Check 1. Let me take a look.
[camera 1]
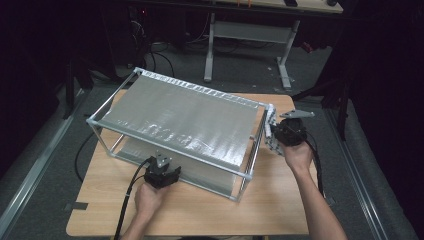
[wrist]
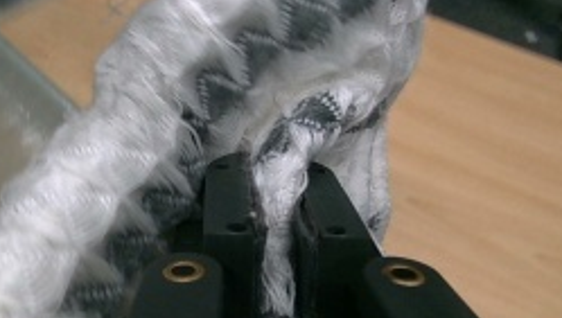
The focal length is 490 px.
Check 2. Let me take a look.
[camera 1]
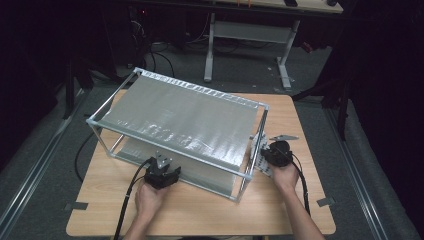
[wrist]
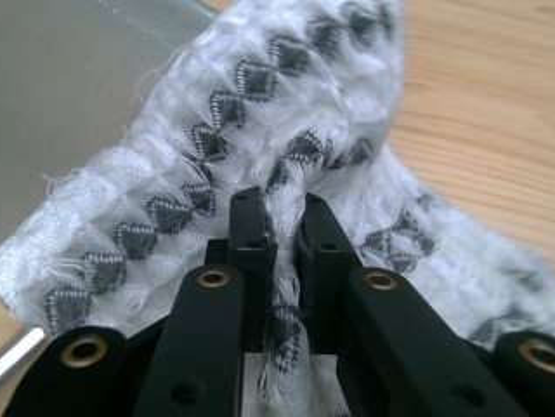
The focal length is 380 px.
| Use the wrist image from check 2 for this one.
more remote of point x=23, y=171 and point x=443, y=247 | Point x=23, y=171 |
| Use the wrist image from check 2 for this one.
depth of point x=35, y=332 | 9 centimetres |
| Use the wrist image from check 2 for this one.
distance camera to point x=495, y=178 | 14 centimetres |
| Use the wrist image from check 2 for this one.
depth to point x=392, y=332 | 6 centimetres |
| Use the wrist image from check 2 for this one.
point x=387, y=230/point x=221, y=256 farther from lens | Point x=387, y=230 |
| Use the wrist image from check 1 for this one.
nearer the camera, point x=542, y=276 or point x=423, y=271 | Point x=423, y=271 |
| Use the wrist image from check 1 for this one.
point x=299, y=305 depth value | 9 centimetres |
